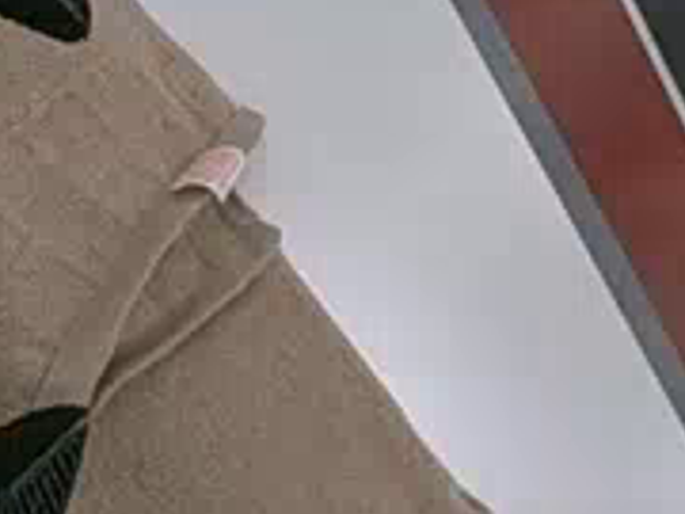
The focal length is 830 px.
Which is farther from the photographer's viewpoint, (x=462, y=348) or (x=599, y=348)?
(x=599, y=348)

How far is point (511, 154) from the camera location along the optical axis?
537 mm

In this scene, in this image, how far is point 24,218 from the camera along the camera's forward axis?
292 mm

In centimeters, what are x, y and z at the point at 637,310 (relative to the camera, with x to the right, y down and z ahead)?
(93.1, 16.8, 254.5)

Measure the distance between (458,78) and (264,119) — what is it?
176 mm

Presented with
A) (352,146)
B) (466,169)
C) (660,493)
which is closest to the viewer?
(352,146)

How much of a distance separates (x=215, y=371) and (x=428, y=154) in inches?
7.97

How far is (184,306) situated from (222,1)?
156mm

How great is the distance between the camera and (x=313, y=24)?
0.44 m

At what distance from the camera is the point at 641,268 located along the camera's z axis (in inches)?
101.59

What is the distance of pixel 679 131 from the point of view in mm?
2965

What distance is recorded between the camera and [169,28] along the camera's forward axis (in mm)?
372

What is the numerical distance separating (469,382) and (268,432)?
14.8 cm

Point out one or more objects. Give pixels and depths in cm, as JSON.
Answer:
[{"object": "hem", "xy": [123, 287], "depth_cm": 29.7}]

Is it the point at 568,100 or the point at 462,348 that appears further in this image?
the point at 568,100

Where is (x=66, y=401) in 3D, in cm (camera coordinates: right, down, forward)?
(-8.6, 4.5, 26.9)

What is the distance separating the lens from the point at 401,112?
469mm

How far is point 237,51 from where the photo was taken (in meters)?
0.40
